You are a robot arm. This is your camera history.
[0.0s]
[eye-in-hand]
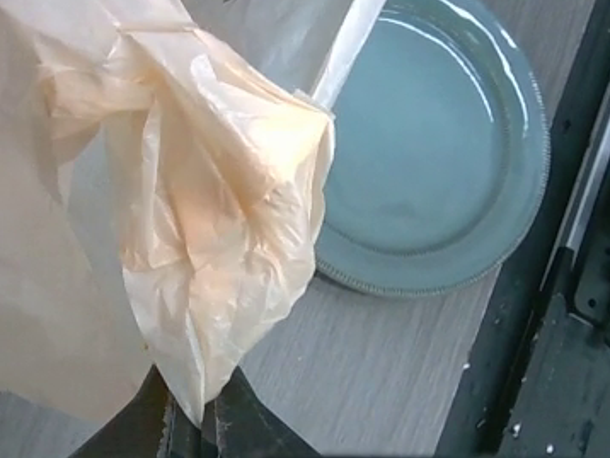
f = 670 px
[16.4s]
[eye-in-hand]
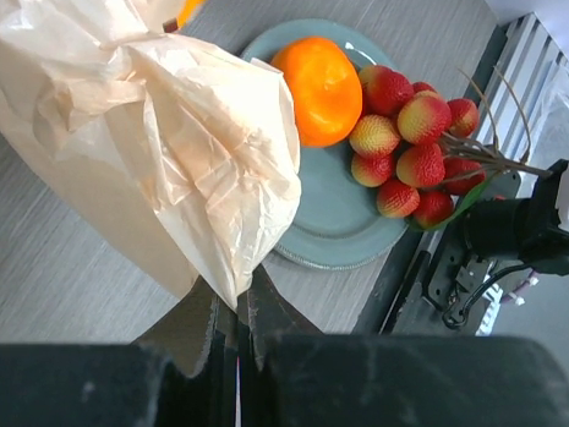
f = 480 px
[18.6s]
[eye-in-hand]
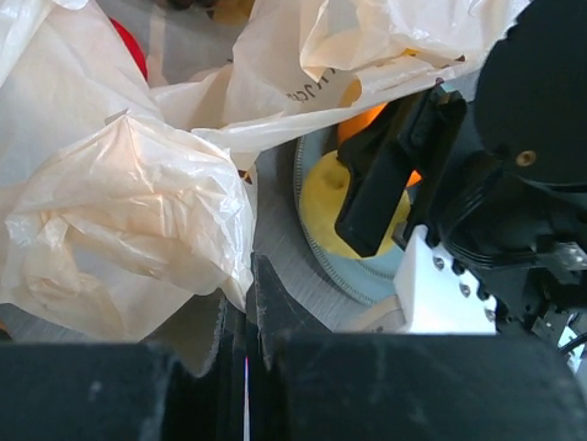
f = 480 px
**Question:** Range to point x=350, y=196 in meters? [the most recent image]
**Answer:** 0.230 metres

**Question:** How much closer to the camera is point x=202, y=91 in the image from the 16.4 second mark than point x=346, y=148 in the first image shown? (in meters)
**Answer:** 0.327 metres

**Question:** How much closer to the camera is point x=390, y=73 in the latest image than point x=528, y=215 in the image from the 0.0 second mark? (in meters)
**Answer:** 0.225 metres

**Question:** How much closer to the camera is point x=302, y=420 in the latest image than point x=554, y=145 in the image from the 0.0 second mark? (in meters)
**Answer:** 0.483 metres

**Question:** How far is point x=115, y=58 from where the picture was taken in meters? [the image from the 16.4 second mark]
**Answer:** 0.111 metres

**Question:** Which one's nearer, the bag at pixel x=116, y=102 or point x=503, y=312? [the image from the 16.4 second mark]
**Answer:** the bag at pixel x=116, y=102

